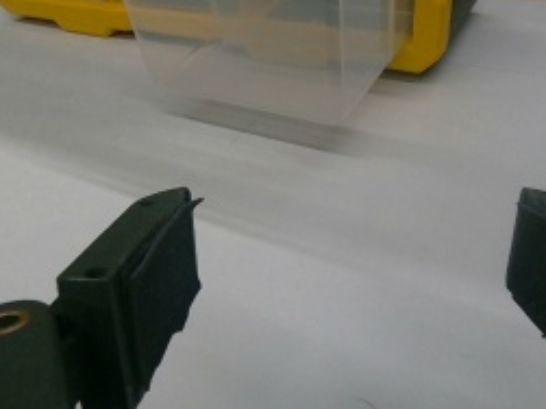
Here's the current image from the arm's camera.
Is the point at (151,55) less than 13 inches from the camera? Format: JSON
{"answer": true}

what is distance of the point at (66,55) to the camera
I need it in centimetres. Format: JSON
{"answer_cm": 37.1}

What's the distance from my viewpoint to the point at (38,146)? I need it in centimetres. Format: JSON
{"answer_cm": 26.9}

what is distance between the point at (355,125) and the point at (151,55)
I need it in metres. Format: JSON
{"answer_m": 0.112}

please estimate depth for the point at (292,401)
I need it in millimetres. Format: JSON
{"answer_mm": 140}

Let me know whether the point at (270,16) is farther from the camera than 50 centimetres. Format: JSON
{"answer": false}

